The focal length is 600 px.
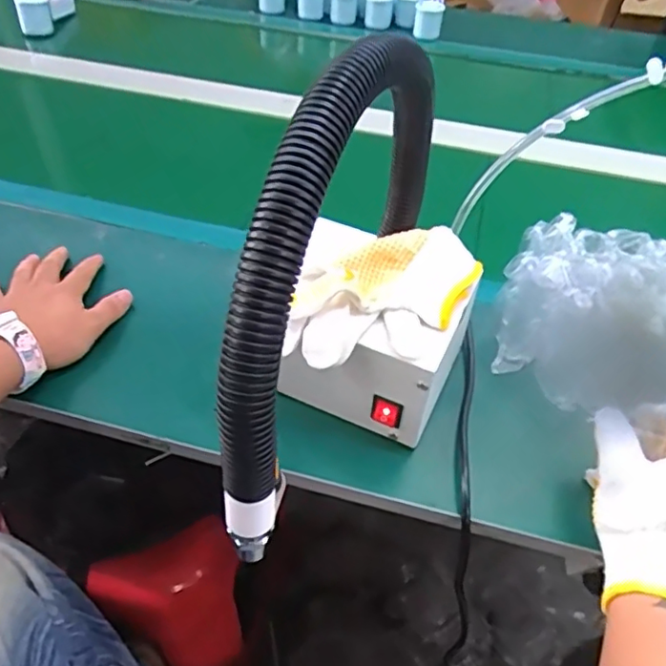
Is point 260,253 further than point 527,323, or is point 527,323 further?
point 527,323

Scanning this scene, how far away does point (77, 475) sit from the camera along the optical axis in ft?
2.210

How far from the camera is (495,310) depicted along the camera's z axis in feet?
1.930

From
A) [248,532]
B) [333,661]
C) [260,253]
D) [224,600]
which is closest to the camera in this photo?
[260,253]

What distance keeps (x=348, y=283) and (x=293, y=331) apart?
5.9 cm

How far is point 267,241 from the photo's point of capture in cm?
26.1

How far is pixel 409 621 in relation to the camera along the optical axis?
1015mm

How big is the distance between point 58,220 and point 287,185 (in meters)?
0.538

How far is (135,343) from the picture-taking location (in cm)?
58.4

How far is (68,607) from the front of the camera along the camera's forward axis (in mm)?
623

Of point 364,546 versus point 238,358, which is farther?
point 364,546

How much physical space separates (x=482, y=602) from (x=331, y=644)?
263mm

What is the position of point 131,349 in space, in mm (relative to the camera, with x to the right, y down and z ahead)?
(-195, 16, 578)

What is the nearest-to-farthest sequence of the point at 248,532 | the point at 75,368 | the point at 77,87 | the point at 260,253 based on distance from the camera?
1. the point at 260,253
2. the point at 248,532
3. the point at 75,368
4. the point at 77,87

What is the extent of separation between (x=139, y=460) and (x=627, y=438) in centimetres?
51.1

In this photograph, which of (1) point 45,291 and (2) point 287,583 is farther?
(2) point 287,583

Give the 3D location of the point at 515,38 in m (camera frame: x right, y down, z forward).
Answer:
(0.442, -0.713, 1.447)

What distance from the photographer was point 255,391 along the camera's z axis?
0.883ft

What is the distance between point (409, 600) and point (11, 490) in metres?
0.664

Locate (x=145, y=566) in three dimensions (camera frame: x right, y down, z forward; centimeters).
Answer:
(-21.4, 26.6, 68.2)

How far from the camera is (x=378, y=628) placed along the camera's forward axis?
3.325ft

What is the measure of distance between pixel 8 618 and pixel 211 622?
296mm

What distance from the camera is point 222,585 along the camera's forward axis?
0.718 metres
